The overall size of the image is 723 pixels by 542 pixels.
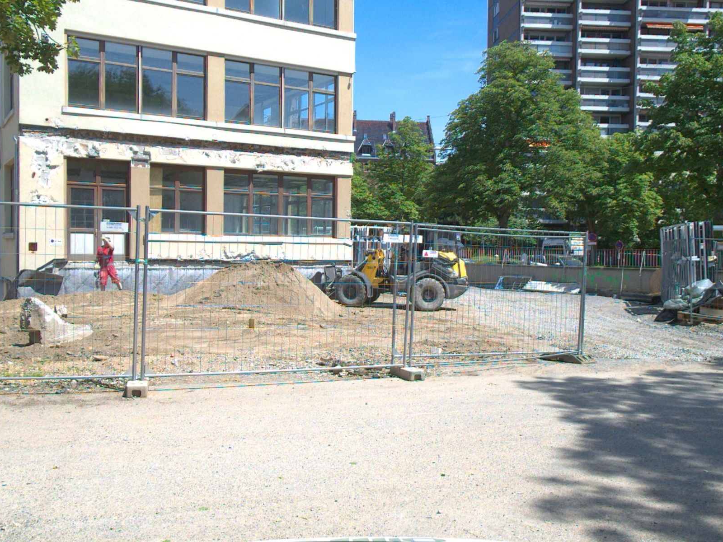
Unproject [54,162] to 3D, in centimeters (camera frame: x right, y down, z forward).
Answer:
(-1072, -361, 2526)

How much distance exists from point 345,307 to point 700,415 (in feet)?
44.2

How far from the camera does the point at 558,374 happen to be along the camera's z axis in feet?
33.6

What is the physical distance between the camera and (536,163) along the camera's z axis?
42997 mm

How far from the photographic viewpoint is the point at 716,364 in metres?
11.7

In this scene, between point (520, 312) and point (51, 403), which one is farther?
point (520, 312)

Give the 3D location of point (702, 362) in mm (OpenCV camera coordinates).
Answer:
(5699, 1449, 12313)

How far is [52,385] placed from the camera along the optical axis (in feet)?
27.4

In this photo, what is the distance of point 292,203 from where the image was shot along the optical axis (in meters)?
30.4

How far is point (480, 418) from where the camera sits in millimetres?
7313

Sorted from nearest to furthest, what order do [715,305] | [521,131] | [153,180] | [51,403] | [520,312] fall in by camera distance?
[51,403] → [715,305] → [520,312] → [153,180] → [521,131]

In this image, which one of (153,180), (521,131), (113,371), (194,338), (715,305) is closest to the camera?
(113,371)

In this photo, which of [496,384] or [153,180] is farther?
[153,180]

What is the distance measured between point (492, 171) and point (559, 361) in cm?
2969

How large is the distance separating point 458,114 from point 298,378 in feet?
121

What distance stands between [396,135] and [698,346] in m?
38.1

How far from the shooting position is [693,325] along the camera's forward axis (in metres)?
17.5

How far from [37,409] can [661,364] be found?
9.01m

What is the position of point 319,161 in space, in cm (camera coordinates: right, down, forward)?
(-178, -445, 3085)

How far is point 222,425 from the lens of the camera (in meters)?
6.87

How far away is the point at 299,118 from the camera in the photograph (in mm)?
35290

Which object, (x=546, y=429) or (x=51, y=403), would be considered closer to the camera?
(x=546, y=429)

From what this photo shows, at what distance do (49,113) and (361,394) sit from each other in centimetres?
2087
